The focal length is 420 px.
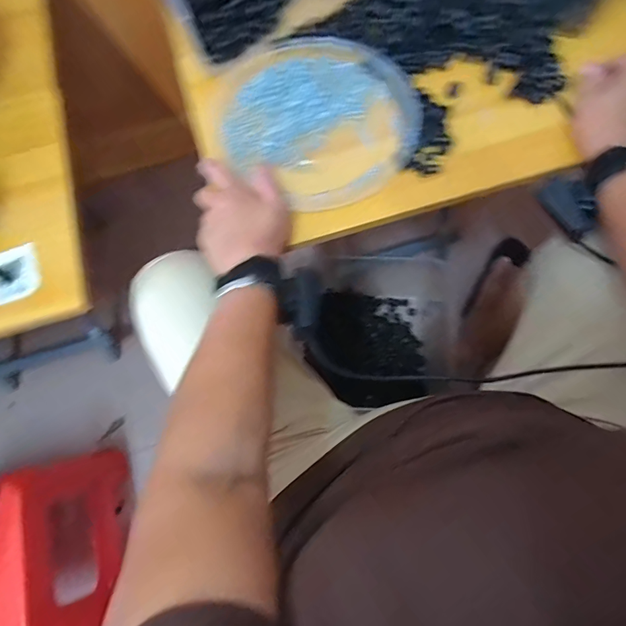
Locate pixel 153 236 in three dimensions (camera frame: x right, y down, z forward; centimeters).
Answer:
(-44.5, -21.3, 116.6)

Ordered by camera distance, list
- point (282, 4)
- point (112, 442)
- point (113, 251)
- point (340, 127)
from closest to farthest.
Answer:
point (340, 127) → point (282, 4) → point (112, 442) → point (113, 251)

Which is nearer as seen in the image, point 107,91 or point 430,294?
point 107,91

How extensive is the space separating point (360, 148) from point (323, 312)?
50.1 cm

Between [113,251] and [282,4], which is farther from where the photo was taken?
[113,251]

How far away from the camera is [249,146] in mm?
485

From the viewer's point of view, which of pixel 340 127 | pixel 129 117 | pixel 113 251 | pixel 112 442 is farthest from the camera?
pixel 113 251

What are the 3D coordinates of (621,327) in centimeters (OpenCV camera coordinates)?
(30.8, 1.4, 41.7)

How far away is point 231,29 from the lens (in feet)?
1.69

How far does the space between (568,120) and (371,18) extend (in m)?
0.27

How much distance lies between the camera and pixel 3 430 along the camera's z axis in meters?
0.91

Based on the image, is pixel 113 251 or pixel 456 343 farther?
pixel 113 251

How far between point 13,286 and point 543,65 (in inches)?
25.71

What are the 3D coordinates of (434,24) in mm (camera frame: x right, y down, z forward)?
(150, -356, 516)

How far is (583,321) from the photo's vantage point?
0.45 metres

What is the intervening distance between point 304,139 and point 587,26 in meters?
0.39

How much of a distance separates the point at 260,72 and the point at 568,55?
14.63 inches

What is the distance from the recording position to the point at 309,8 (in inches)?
21.13

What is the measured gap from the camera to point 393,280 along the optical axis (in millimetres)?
943

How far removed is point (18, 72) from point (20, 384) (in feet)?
2.19

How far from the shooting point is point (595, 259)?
443mm

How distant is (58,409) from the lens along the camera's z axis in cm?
93.9

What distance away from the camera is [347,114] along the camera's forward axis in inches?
19.36
